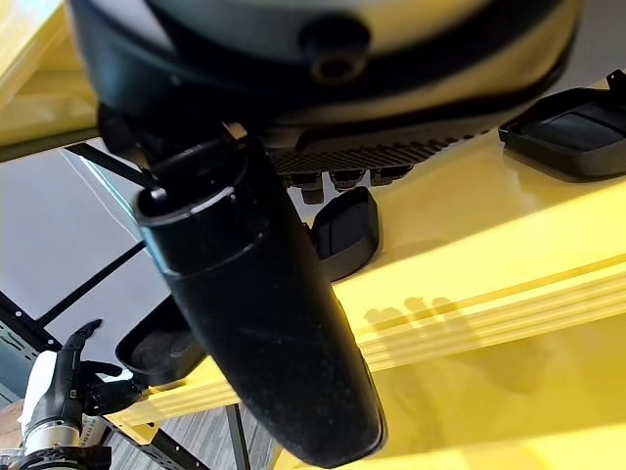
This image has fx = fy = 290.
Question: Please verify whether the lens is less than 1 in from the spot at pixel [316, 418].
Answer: no

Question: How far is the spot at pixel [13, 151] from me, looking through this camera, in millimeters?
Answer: 418 mm

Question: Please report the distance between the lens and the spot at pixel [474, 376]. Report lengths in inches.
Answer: 20.5 in

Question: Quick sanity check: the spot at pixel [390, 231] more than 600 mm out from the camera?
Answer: no

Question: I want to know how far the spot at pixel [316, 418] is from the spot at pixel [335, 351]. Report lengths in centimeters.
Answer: 1.9 cm

